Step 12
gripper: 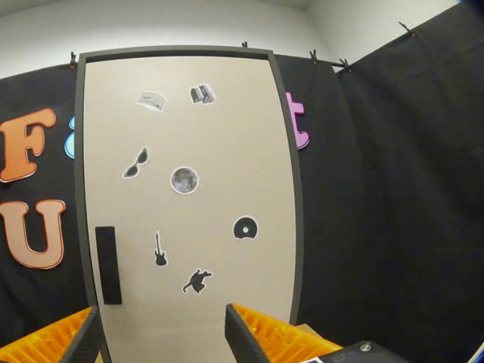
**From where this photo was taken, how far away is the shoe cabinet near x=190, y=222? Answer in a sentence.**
The shoe cabinet near x=190, y=222 sits 390 mm from the camera.

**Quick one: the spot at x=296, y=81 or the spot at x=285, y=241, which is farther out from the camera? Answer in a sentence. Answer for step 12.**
Out of the spot at x=285, y=241 and the spot at x=296, y=81, the one further from the camera is the spot at x=296, y=81.

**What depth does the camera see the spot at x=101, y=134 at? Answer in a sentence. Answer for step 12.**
The camera depth at the spot at x=101, y=134 is 359 mm.

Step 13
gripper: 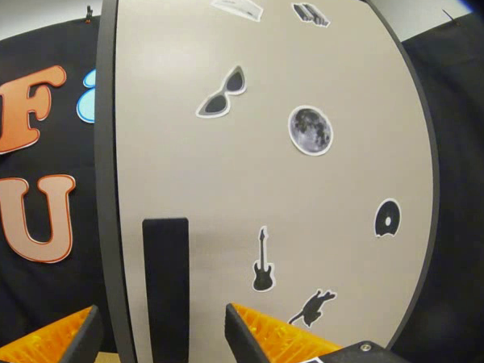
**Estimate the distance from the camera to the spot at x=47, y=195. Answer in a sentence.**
The camera is separated from the spot at x=47, y=195 by 635 mm.

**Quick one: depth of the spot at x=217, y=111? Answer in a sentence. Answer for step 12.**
The spot at x=217, y=111 appears at a camera distance of 423 mm.

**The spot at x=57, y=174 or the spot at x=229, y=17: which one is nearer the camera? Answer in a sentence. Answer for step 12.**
Comparing how far the spot at x=57, y=174 and the spot at x=229, y=17 are from the camera, the nearer is the spot at x=57, y=174.

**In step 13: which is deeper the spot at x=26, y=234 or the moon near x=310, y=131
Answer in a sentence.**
Of the spot at x=26, y=234 and the moon near x=310, y=131, the more distant from the viewpoint is the spot at x=26, y=234.

